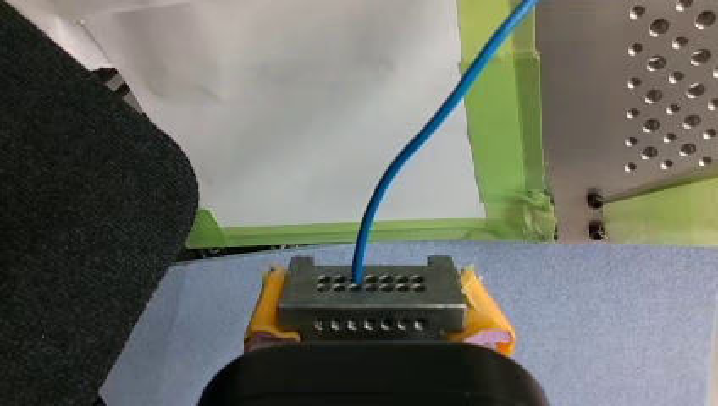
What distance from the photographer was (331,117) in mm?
352

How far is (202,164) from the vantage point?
42.9cm

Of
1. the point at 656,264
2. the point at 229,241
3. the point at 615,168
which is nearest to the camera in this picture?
the point at 615,168

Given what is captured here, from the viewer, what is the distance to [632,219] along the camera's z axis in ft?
1.114

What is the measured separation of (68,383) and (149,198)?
0.485 feet

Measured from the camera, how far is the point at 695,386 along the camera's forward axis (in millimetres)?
474

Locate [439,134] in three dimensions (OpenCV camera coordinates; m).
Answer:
(0.052, -0.055, 0.339)

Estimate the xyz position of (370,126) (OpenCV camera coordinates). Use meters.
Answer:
(0.006, -0.062, 0.348)

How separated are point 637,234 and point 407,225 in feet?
0.541

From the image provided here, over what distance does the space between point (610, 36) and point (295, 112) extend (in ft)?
0.653

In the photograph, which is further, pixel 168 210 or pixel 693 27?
pixel 168 210

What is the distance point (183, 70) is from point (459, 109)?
201 mm

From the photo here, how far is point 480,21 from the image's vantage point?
27.6 cm

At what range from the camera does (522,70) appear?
291 mm

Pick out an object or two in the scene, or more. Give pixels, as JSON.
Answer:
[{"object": "blue cable", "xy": [405, 154]}]

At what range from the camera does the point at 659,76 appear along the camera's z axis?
27.6 centimetres

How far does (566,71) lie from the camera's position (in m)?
0.286

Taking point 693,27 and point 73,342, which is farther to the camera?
point 73,342
